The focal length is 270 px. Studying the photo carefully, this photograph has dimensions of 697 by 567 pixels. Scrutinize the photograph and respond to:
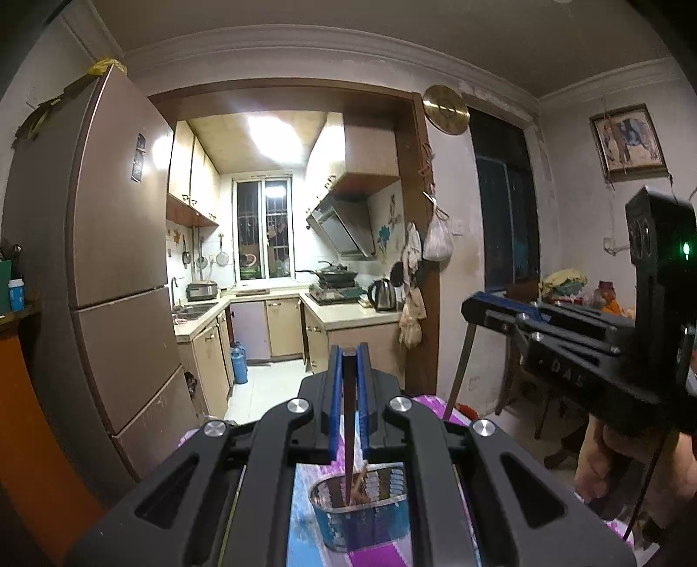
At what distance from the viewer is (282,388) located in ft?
7.489

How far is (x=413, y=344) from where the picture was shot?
56.91 inches

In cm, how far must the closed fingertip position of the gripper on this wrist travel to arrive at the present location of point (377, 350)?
155.0

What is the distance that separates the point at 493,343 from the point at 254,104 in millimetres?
2083

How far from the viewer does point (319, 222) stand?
2.744 m

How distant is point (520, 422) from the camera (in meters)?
1.398

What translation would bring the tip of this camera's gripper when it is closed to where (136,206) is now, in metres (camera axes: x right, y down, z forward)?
(-0.702, -0.304, 0.513)

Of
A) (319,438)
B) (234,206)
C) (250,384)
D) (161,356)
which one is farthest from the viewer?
(234,206)

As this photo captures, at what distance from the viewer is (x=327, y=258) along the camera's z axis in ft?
10.811

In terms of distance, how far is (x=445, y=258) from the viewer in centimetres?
136.1

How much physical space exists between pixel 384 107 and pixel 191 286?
2547mm

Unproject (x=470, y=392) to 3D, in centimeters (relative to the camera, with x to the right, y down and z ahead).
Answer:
(80.1, 68.9, 155.4)

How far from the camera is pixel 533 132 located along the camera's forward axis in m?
1.597

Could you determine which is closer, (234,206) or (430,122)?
(430,122)

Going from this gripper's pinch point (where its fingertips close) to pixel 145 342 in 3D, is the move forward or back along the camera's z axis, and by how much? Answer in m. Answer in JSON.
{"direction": "forward", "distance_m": 0.560}

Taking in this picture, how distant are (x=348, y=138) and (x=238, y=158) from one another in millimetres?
1688

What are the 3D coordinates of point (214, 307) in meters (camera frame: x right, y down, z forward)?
(-1.198, 0.168, 2.172)

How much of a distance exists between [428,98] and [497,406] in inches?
84.20

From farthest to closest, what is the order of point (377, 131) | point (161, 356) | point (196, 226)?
1. point (196, 226)
2. point (377, 131)
3. point (161, 356)

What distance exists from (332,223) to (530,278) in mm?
1818

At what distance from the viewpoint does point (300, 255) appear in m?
3.365

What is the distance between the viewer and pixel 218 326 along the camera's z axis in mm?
1992

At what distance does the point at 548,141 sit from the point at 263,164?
3052 millimetres

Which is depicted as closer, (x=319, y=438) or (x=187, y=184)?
(x=319, y=438)

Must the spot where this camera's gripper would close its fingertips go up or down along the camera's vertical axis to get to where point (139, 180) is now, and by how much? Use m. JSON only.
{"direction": "up", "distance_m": 0.397}

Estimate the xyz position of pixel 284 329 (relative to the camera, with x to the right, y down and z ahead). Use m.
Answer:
(-0.711, 0.446, 2.861)

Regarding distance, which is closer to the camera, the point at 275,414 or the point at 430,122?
the point at 275,414
